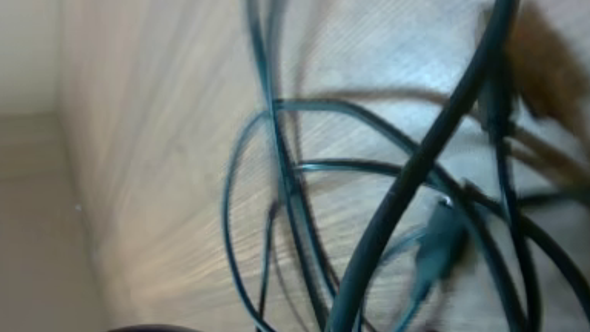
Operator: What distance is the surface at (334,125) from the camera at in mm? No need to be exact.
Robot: 194 mm
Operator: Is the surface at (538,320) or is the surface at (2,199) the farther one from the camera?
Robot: the surface at (2,199)
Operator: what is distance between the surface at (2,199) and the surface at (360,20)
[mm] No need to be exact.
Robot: 846 mm
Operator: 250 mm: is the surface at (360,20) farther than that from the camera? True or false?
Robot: false
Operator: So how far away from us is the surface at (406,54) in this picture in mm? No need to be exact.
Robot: 154 mm
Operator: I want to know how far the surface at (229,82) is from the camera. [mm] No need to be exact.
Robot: 267 mm
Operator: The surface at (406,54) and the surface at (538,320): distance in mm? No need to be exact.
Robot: 86 mm
